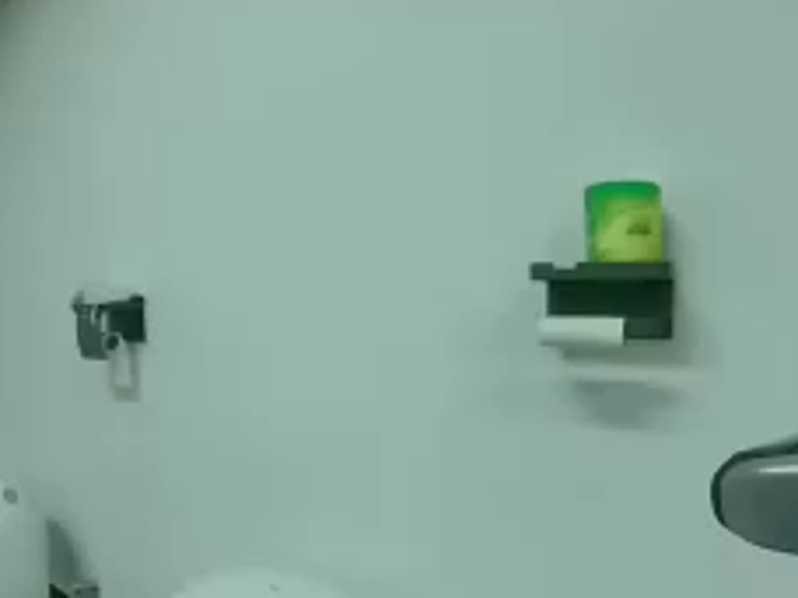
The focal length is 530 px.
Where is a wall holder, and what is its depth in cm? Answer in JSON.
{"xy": [572, 299], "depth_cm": 71.6}
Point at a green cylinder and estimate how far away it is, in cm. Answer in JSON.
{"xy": [628, 208], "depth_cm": 58.4}
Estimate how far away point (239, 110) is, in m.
0.999
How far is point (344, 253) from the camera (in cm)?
89.7
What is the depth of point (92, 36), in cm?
130.9
